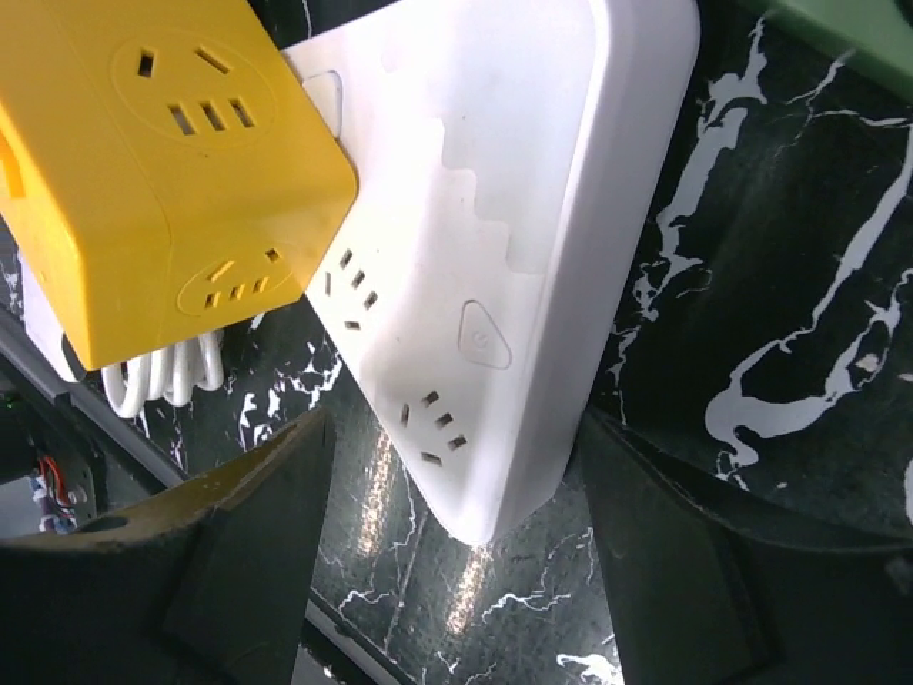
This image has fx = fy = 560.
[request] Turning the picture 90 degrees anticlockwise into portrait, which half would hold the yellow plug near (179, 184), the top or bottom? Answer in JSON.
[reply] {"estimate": "bottom"}
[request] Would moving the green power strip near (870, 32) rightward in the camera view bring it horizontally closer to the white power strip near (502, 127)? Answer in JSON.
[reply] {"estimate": "no"}
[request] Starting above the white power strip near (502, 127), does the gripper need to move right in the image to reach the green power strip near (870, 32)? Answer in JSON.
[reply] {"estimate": "yes"}
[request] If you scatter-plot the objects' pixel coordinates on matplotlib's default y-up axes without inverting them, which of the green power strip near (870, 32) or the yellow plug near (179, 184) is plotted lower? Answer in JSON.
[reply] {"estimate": "the green power strip"}
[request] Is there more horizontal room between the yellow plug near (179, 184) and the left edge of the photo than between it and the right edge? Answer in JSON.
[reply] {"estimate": "no"}
